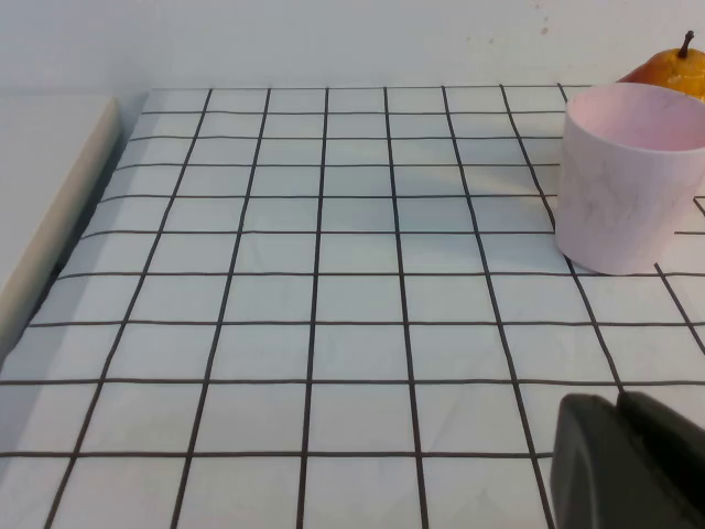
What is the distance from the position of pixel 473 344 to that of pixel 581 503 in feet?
0.838

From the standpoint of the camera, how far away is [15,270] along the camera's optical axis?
382 millimetres

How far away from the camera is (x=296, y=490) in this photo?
11.27 inches

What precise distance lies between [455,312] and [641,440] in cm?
27.7

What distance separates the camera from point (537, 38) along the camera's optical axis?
0.563m

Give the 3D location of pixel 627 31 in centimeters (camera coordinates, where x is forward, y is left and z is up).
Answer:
(56.1, -22.6, 19.9)

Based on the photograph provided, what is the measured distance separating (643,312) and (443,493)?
0.542 feet

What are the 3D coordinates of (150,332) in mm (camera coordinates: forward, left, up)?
(358, 109, -33)

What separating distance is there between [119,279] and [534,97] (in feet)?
1.223

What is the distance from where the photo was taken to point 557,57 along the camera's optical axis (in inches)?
22.64

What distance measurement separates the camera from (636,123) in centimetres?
38.8

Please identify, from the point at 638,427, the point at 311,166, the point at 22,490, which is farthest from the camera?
the point at 311,166

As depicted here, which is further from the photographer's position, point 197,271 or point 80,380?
point 197,271

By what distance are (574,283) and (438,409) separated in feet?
0.415

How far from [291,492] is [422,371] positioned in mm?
91

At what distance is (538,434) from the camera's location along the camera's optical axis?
30.9 cm

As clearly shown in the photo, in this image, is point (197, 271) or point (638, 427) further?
point (197, 271)

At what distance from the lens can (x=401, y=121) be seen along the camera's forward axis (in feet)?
1.775

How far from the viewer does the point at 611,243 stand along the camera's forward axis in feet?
1.247

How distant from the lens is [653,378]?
1.100 ft

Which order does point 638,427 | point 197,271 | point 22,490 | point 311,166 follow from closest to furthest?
1. point 638,427
2. point 22,490
3. point 197,271
4. point 311,166

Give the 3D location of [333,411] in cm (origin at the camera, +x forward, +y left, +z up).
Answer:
(31.8, 1.0, -6.7)

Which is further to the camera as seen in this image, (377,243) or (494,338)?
(377,243)
